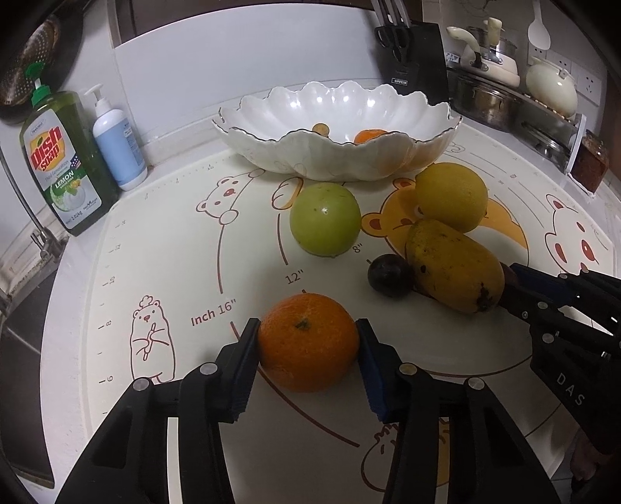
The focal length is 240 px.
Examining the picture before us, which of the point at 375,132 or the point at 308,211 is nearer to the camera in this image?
the point at 308,211

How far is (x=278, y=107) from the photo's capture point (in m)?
0.31

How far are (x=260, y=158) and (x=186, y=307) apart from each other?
135 mm

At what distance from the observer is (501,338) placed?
0.364ft

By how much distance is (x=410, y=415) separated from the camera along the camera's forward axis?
0.05 meters

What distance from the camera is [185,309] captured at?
14.7cm

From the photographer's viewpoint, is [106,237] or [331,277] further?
[106,237]

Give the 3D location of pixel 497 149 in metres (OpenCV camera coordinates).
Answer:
(0.346, -0.208, 0.295)

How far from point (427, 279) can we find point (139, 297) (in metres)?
0.21

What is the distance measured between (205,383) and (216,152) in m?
0.34

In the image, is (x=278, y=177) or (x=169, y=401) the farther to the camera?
(x=278, y=177)

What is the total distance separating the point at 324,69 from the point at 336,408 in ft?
1.74

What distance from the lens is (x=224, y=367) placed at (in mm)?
77

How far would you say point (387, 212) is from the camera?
19.2cm

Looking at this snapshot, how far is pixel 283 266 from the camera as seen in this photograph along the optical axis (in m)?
0.16

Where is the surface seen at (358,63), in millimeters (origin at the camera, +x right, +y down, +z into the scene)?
(109, -434, 372)

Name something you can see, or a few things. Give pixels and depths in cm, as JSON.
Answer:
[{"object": "round orange mandarin", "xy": [309, 341], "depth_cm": 8.9}, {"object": "cream bear-printed silicone mat", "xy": [349, 413], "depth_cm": 10.1}]

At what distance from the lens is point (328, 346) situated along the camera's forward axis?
89mm
